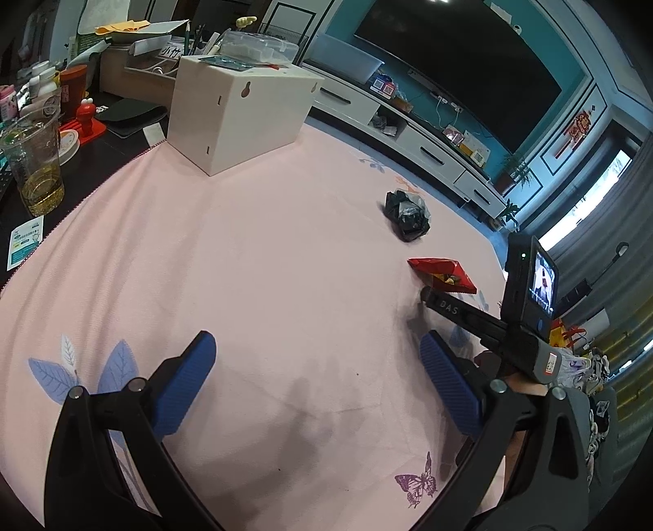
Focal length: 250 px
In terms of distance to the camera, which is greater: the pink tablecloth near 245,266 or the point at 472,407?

the pink tablecloth near 245,266

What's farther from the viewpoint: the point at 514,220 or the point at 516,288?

the point at 514,220

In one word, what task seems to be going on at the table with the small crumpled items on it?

Tidying

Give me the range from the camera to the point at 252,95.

20.6 cm

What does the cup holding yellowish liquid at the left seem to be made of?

It seems to be made of clear glass or plastic.

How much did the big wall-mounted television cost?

The photo can't tell us what the television cost.

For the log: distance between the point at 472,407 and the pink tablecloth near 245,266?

19.2 cm

